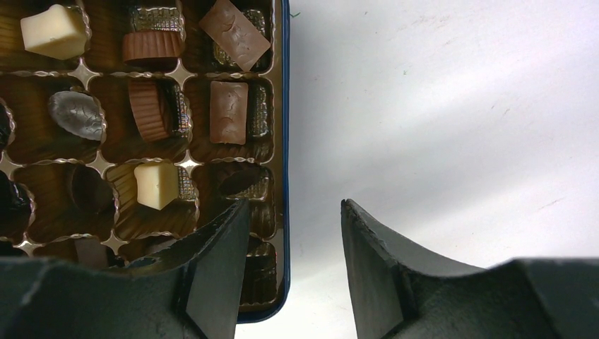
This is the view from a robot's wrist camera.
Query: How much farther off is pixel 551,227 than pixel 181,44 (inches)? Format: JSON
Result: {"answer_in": 3.7}
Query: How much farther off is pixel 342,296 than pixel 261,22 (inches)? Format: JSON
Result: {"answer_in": 3.0}
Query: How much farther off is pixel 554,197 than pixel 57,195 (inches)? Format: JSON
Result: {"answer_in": 2.7}
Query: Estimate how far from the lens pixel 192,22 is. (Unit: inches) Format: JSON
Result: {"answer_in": 6.0}
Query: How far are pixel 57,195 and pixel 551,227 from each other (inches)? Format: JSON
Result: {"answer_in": 13.6}
